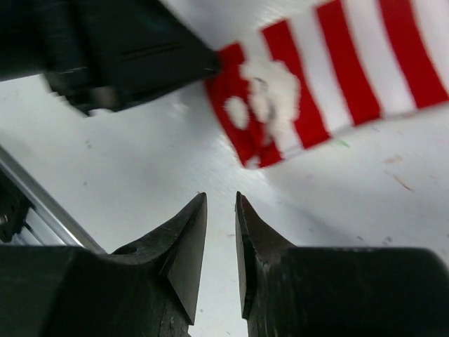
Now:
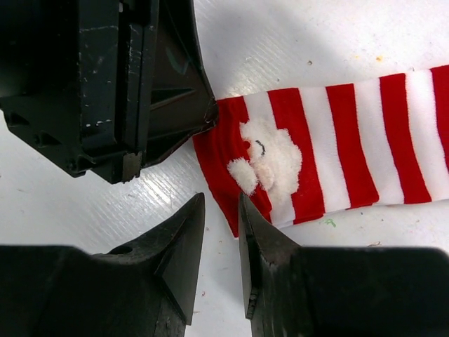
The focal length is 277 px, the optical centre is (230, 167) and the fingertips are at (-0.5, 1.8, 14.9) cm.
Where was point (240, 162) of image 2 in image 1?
[235, 101]
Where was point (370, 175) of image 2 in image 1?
[370, 85]
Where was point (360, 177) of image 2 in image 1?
[359, 90]
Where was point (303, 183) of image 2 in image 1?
[303, 108]
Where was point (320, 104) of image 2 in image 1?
[312, 27]
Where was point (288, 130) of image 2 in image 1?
[283, 61]
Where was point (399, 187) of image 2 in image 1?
[408, 92]
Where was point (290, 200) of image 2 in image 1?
[293, 126]
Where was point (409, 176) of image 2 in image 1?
[418, 77]
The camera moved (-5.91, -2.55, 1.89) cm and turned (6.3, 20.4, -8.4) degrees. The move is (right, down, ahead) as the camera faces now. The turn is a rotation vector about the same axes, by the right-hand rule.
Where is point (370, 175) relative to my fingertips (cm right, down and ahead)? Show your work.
Match in image 1: (370, 85)
Lens distortion: small
Corrected for the turn = (370, 85) rotated by (-6.3, -20.4, 8.4) degrees = (266, 136)
Disparity in x = 266 - 370 = -104 px
Pixels from centre = 266 - 230 = 36 px
Depth = (focal length · move right - pixels from centre · move ahead) / disparity = (277 · (-5.91) - 36 · 1.89) / (-104) = (-1637.07 - 68.04) / (-104) = -1705.11 / (-104) = 16.4 cm
Right of the camera = (x - centre x) · depth / focal length = (370 - 230) · 16.4 / 277 = 8.3 cm
Down from the camera = (y - centre y) · depth / focal length = (175 - 167) · 16.4 / 277 = 0.5 cm
From the fingertips = (right, down, depth) - fingertips = (8.3, 0.5, 16.4) - (-0.5, 1.8, 14.9) = (8.8, -1.3, 1.5) cm
Would closing now pinch that exact spot? no
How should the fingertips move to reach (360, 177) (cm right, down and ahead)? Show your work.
Match in image 1: (359, 90)
Lens distortion: small
Corrected for the turn = (359, 90) rotated by (-6.3, -20.4, 8.4) degrees = (257, 138)
Disparity in x = 257 - 360 = -103 px
Pixels from centre = 257 - 230 = 27 px
Depth = (focal length · move right - pixels from centre · move ahead) / disparity = (277 · (-5.91) - 27 · 1.89) / (-103) = (-1637.07 - 51.03) / (-103) = -1688.1 / (-103) = 16.4 cm
Right of the camera = (x - centre x) · depth / focal length = (360 - 230) · 16.4 / 277 = 7.7 cm
Down from the camera = (y - centre y) · depth / focal length = (177 - 167) · 16.4 / 277 = 0.6 cm
From the fingertips = (right, down, depth) - fingertips = (7.7, 0.6, 16.4) - (-0.5, 1.8, 14.9) = (8.2, -1.2, 1.5) cm
Would closing now pinch that exact spot? no
